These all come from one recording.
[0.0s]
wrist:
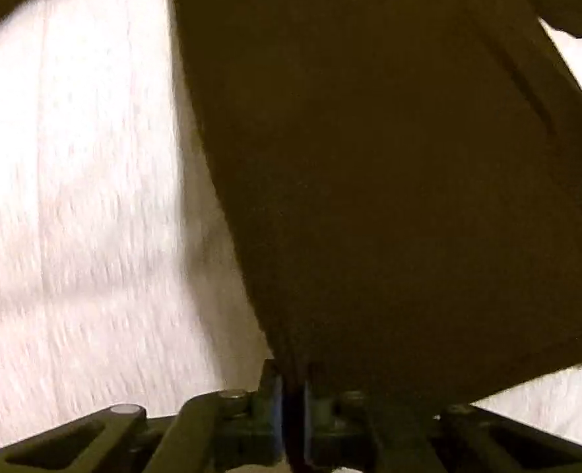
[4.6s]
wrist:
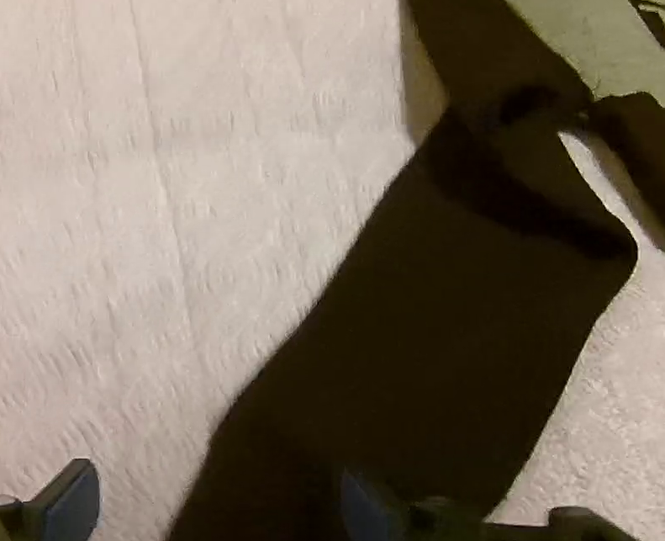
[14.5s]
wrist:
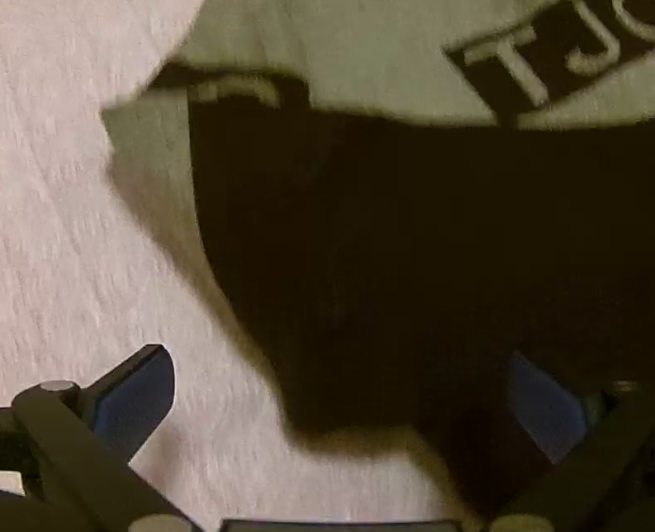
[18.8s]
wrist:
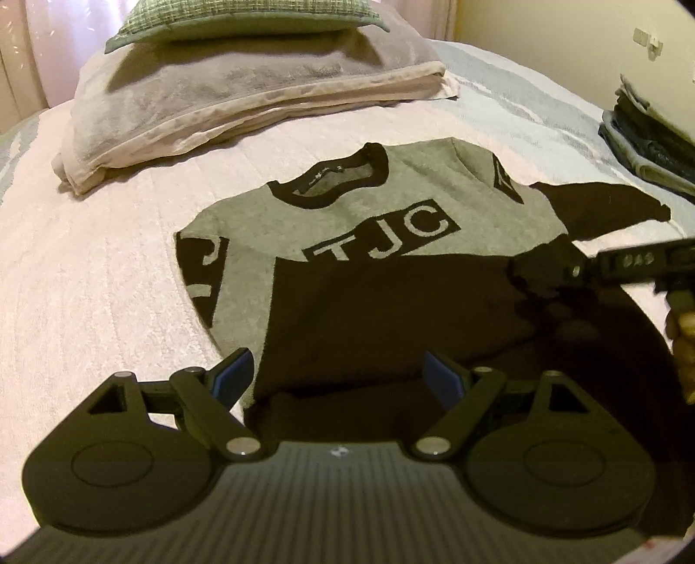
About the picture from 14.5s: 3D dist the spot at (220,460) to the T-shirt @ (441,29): 8.4 inches
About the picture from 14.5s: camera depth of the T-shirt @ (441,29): 10.8 inches
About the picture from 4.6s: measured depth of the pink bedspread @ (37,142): 8.4 inches
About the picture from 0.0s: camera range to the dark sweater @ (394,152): 10.0 inches
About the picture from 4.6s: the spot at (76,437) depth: 6.7 inches
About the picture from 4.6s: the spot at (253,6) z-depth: 10.7 inches
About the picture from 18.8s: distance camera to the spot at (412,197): 13.7 inches
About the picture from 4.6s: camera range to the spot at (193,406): 7.3 inches
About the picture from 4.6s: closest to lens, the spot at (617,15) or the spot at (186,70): The spot at (186,70)
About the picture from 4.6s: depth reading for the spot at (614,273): 9.5 inches
